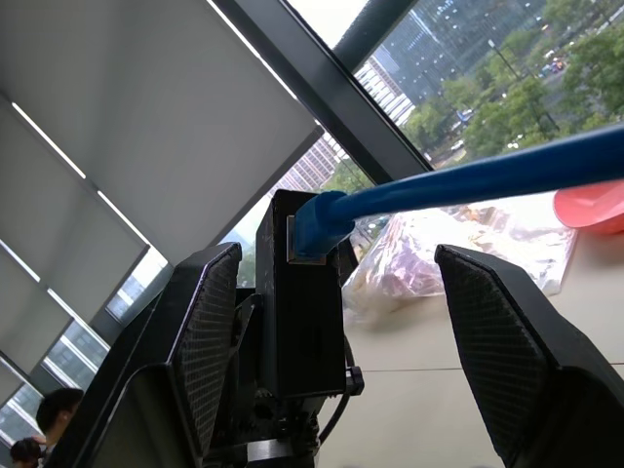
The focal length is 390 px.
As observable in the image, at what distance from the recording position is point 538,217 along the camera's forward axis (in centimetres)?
48.5

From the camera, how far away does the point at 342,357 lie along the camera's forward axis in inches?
5.30

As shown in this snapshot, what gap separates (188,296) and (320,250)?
0.183ft

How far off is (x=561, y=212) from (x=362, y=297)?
1.003ft

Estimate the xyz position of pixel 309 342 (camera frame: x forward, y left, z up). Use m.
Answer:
(0.132, -0.001, -0.037)

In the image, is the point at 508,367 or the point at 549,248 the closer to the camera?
the point at 508,367

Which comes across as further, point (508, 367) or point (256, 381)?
point (256, 381)

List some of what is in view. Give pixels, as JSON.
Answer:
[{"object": "blue Ethernet cable", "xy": [468, 180]}]

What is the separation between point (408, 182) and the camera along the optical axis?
0.07m

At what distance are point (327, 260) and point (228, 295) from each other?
55 mm

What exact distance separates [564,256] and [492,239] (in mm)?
102

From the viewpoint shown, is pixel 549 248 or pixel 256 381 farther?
pixel 549 248

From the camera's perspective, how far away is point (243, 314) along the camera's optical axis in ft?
0.51

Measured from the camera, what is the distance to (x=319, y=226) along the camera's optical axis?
0.349 ft

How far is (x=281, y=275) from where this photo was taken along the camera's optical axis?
5.25 inches

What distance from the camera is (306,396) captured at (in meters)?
0.13

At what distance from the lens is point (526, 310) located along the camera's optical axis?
6.7cm

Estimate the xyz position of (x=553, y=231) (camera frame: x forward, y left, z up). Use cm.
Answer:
(44.8, -28.9, 0.3)
